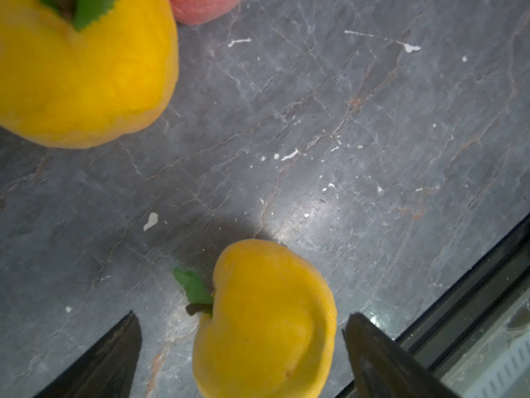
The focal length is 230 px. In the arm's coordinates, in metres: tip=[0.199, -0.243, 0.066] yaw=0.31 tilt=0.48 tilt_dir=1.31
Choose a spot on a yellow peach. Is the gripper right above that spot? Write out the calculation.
Yellow peach: at (266, 327)
Spot straight below the gripper: (242, 324)
Gap right in the picture ≈ 0.008 m
Gap up in the picture ≈ 0.001 m
Picture right, in the arm's axes = (cos(yaw), sin(yaw)) = (cos(0.31), sin(0.31)) = (0.952, 0.305)
Picture up, in the arm's axes = (-sin(yaw), cos(yaw)) = (-0.305, 0.952)
Move = gap right × picture right + gap up × picture up = 0.008 × (0.952, 0.305) + 0.001 × (-0.305, 0.952) = (0.007, 0.003) m
New position = tip + move = (0.199, -0.243) + (0.007, 0.003) = (0.206, -0.240) m
Length of the move = √(0.007² + 0.003²) = 0.008 m
Lined up (within 0.02 m)? 0.008 < 0.02, so yes
